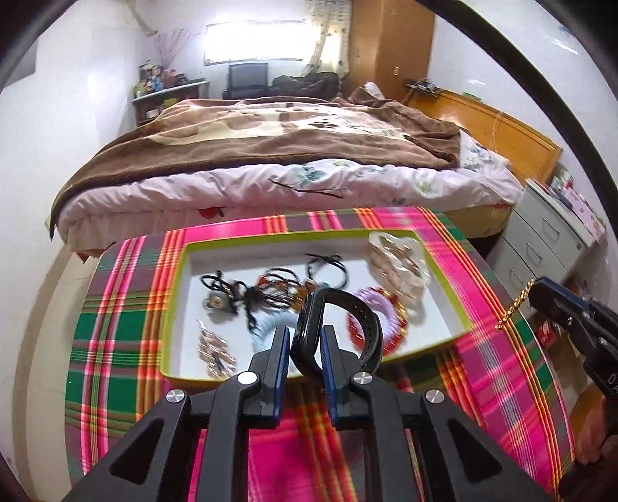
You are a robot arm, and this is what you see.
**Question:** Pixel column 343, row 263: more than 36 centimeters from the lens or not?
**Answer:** no

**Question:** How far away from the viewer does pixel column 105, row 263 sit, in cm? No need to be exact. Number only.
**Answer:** 25

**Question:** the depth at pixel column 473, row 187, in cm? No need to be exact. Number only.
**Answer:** 69

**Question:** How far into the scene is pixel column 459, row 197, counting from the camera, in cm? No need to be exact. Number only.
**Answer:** 68

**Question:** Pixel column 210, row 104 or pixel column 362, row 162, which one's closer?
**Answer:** pixel column 362, row 162

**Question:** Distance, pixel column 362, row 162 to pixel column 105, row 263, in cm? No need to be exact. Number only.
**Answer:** 69

